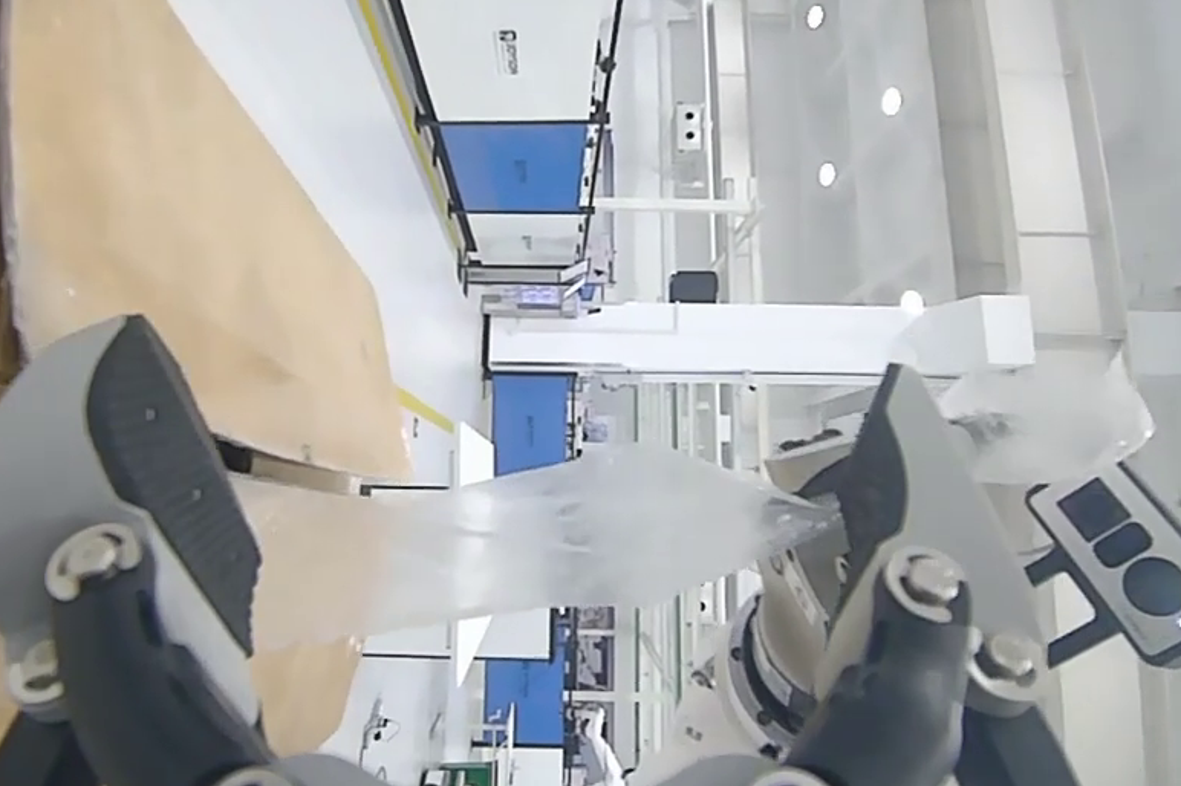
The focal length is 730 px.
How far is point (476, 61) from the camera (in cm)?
355.0
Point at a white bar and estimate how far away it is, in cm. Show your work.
Position in the image: (989, 331)
Endpoints: (489, 345), (1031, 334)
Size in the image = √((1031 − 489)² + (345 − 334)²) = 542 px
Real size ≈ 410.2 cm
Distance from the camera = focal length × real size ÷ size in the image = 730 × 410.2 ÷ 542 = 552.5 cm
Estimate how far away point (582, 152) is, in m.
4.34
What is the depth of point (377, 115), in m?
3.35
